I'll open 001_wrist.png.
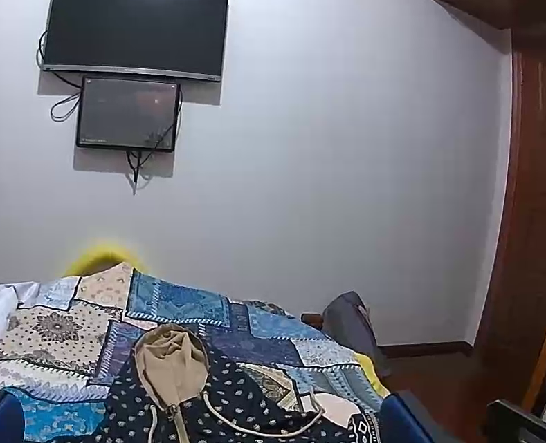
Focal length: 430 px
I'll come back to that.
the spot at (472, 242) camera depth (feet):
8
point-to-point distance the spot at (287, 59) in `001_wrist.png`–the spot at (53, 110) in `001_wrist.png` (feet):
3
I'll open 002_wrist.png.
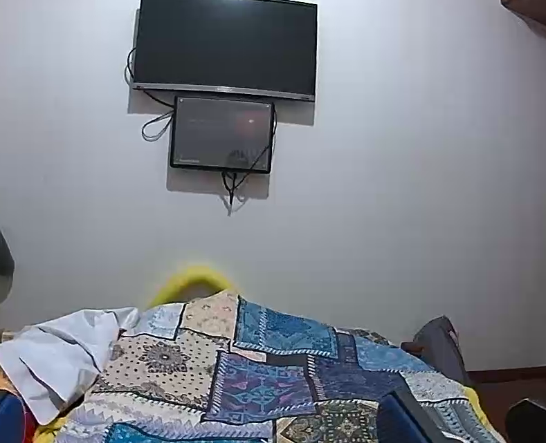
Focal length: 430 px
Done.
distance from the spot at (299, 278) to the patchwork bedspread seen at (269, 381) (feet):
3
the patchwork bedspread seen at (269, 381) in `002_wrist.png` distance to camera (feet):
3
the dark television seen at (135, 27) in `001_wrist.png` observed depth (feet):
5
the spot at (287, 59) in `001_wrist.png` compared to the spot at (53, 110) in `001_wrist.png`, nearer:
spot at (53, 110) in `001_wrist.png`
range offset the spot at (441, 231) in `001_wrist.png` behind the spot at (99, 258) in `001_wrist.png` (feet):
2
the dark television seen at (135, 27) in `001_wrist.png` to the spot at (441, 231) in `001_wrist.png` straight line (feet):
6
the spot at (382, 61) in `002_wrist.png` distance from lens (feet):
6
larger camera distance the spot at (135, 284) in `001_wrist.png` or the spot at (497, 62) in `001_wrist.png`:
spot at (497, 62) in `001_wrist.png`
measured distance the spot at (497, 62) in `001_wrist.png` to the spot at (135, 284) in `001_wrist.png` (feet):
8
